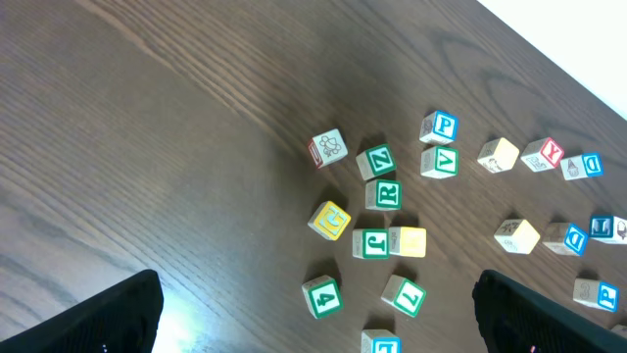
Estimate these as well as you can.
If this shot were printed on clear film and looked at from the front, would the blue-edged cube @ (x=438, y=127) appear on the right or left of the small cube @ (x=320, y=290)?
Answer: Right.
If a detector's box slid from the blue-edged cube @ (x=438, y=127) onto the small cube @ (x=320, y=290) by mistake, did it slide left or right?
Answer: Left.
